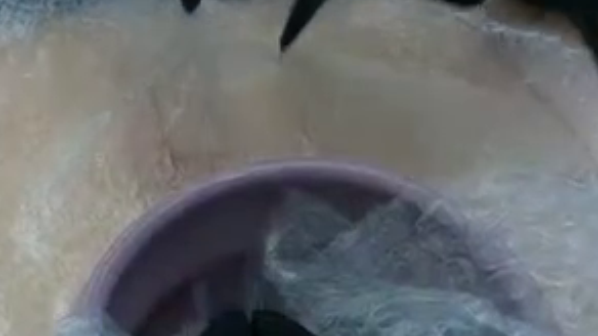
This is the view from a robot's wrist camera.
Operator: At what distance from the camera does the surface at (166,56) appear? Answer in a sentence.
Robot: The z-distance from the camera to the surface at (166,56) is 343 millimeters.
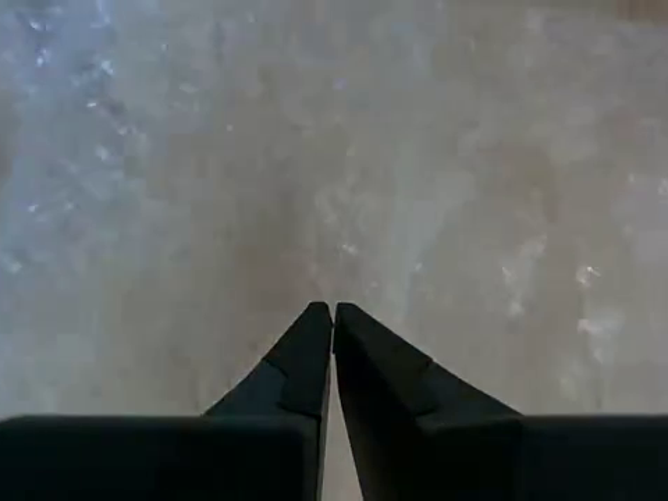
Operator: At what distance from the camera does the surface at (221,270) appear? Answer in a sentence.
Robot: The z-distance from the camera to the surface at (221,270) is 128 millimeters.
